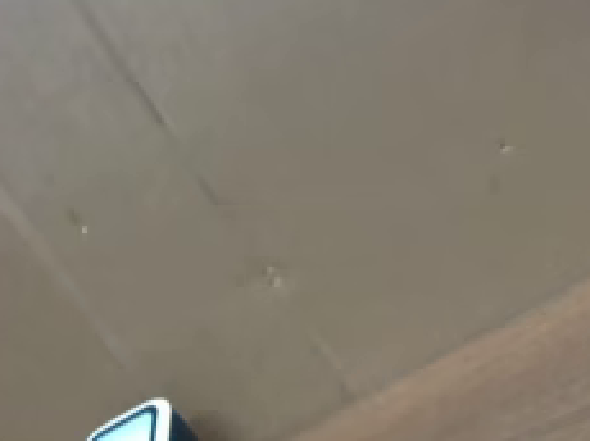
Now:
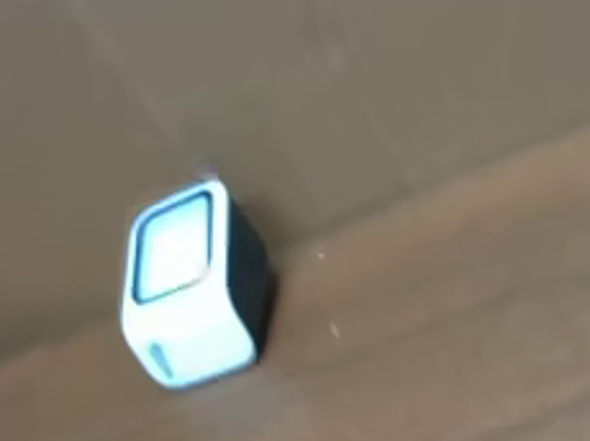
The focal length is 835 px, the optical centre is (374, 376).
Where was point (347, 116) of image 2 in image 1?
[286, 331]
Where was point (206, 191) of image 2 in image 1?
[152, 405]
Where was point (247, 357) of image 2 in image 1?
out of view
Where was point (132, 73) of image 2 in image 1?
[85, 306]
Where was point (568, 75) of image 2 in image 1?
[486, 277]
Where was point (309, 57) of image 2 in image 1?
[246, 279]
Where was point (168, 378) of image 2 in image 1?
out of view
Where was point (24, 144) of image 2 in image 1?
out of view
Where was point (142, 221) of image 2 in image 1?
out of view
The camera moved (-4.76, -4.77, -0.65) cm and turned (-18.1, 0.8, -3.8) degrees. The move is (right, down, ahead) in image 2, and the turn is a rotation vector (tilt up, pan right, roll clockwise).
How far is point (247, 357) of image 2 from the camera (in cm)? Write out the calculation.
Match in image 1: out of view, so can't triangulate
Depth by eye: about 57.9 cm
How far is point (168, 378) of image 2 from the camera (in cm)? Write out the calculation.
Match in image 1: out of view, so can't triangulate
Depth by eye: about 59.8 cm
